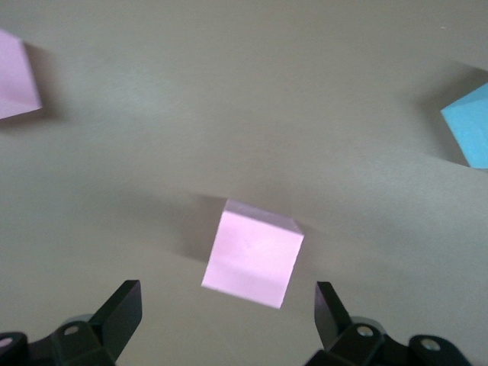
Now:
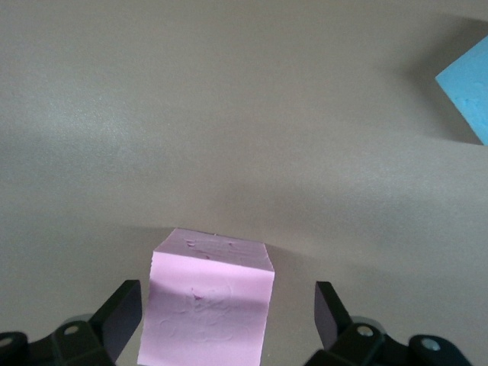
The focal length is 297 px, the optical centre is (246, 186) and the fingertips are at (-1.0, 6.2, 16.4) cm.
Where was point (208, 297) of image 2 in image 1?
[255, 247]
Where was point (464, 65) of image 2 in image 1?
[464, 104]
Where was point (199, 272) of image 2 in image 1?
[251, 228]
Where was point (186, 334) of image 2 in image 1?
[237, 269]
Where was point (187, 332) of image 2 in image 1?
[238, 269]
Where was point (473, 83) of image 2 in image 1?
[468, 120]
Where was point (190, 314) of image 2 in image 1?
[241, 257]
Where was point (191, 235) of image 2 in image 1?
[240, 205]
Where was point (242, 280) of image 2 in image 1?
[280, 238]
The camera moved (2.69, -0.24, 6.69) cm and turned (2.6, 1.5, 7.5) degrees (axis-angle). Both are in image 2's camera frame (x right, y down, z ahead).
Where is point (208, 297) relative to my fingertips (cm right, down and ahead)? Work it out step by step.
Match in image 1: (255, 247)
Lens distortion: small
Corrected for the turn = (255, 247) rotated by (-2.6, -1.5, -7.5) degrees = (256, 260)
Parallax in x = 256 − 208 = 48 px
Pixels from centre = 256 − 246 = 10 px
Depth = (focal length × move right − pixels from centre × move ahead) / parallax = (297 × 2.69 − 10 × 6.69) / 48 = (798.93 − 66.9) / 48 = 732.03 / 48 = 15.3 cm
Right of the camera = (x − centre x) × depth / focal length = (208 − 246) × 15.3 / 297 = -2.0 cm
Down from the camera = (y − centre y) × depth / focal length = (297 − 186) × 15.3 / 297 = 5.7 cm
Offset = (right, down, depth) − fingertips = (-2.0, 5.7, 15.3) − (-1.0, 6.2, 16.4) = (-1.0, -0.5, -1.1) cm
Between the fingers? yes
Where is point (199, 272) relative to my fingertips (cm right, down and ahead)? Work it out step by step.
Match in image 1: (251, 228)
Lens distortion: small
Corrected for the turn = (251, 228) rotated by (-2.6, -1.5, -7.5) degrees = (250, 241)
Parallax in x = 250 − 199 = 51 px
Pixels from centre = 250 − 246 = 4 px
Depth = (focal length × move right − pixels from centre × move ahead) / parallax = (297 × 2.69 − 4 × 6.69) / 51 = (798.93 − 26.76) / 51 = 772.17 / 51 = 15.1 cm
Right of the camera = (x − centre x) × depth / focal length = (199 − 246) × 15.1 / 297 = -2.4 cm
Down from the camera = (y − centre y) × depth / focal length = (272 − 186) × 15.1 / 297 = 4.4 cm
Offset = (right, down, depth) − fingertips = (-2.4, 4.4, 15.1) − (-1.0, 6.2, 16.4) = (-1.4, -1.8, -1.3) cm
Between the fingers? no
